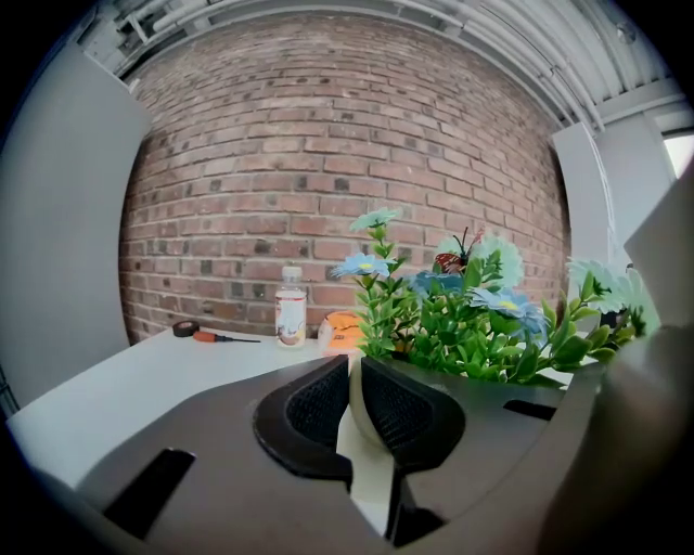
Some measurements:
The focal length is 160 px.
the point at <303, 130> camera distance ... 361 mm
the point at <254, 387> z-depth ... 59 mm
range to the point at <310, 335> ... 421 mm
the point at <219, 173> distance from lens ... 347 mm
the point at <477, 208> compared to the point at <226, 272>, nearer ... The point at <226, 272>
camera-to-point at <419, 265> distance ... 440 mm
